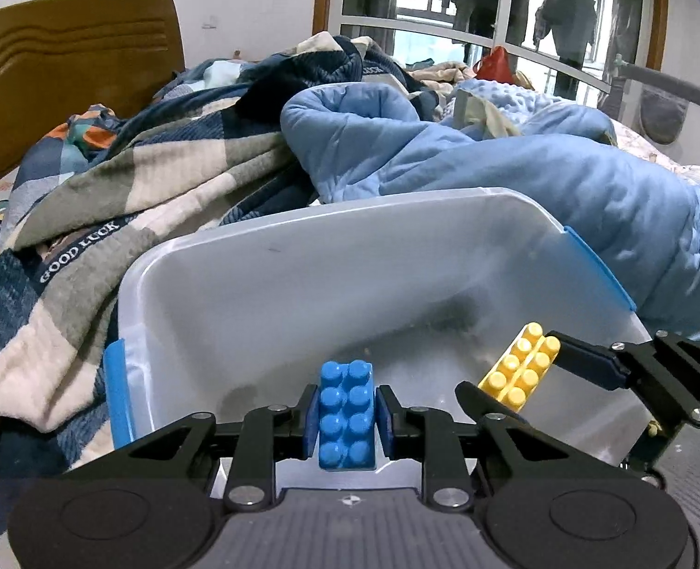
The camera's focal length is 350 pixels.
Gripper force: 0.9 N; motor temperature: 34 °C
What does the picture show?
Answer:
Black grippers hold a blue toy brick and a yellow toy brick over a plastic bin, with rumpled bedding behind it.
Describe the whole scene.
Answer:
A pale plastic bin with blue handles sits in front of a bed piled with a checked blanket and a light-blue quilt. One black gripper holds a blue toy brick in the foreground, and another at the right holds a yellow one. A wooden headboard and a window are visible in the background.
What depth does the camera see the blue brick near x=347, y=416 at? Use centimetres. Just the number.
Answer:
12.8
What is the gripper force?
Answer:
The gripper force is 0.9 N.
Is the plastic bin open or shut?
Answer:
The bin is open.
